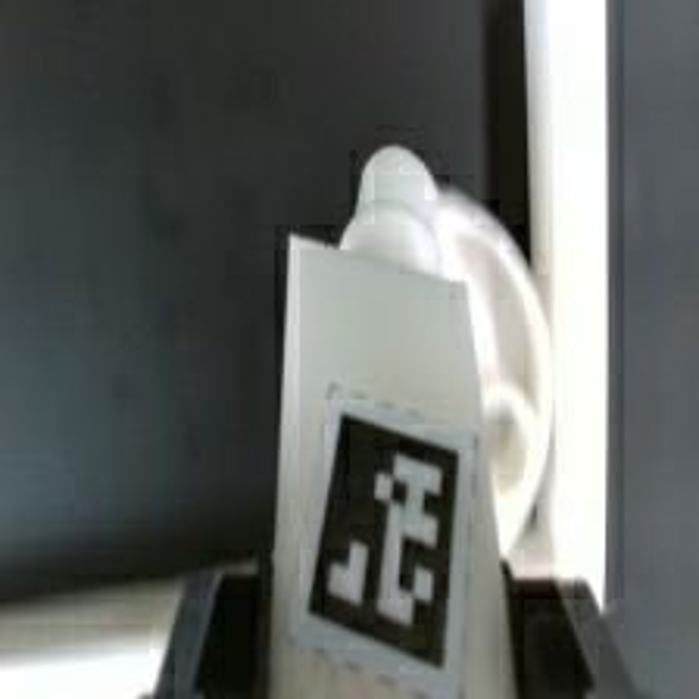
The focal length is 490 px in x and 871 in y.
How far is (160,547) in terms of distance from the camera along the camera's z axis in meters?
0.250

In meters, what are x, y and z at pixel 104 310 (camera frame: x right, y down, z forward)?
(-0.117, -0.009, 0.232)

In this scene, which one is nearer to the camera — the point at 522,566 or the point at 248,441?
the point at 522,566

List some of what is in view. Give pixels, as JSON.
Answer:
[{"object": "held leg", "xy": [391, 438]}]

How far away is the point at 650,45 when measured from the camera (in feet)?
0.693

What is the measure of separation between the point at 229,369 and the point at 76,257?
75 millimetres

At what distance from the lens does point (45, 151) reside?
0.725 ft

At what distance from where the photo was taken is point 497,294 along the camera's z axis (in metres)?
0.219

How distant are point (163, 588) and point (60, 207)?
11.3 cm

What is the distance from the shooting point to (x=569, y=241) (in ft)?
0.641

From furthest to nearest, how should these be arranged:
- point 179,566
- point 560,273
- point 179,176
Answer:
point 179,566, point 179,176, point 560,273

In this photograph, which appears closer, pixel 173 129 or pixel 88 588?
pixel 173 129

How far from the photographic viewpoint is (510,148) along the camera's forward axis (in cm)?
21.8

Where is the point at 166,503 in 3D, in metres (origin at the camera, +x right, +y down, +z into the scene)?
(-0.093, 0.045, 0.246)

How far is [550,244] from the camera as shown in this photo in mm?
198

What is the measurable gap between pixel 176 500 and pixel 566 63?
0.206 m

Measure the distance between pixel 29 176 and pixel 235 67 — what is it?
3.87 inches

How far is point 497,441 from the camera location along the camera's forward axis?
0.226m
